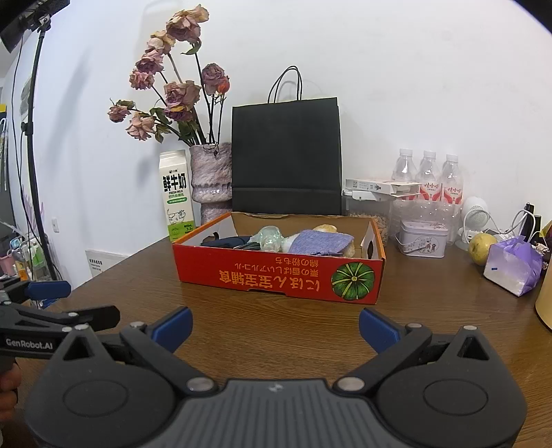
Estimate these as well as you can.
### How much further from the camera does pixel (244, 215) appear to be than pixel (356, 284), in meters?
around 0.257 meters

### What's the length of the vector from pixel (244, 215) to pixel (298, 222), in meters?
around 0.128 meters

### From the camera's viewpoint, is pixel (367, 147) closer in than pixel (93, 282)? (Y/N)
N

### I'm wondering how far pixel (390, 107) is from pixel (356, 284). In meters, please.
around 0.465 meters

### what depth is pixel (390, 107) at
In meters, please.
around 0.514 meters

### What's the depth to pixel (228, 223), in meters?
around 0.577 meters

### Is pixel (298, 222) in excess of 0.4 meters from the lens? (Y/N)
Y

### What's the distance between pixel (228, 223) and pixel (367, 147), in meters?
around 0.385 meters

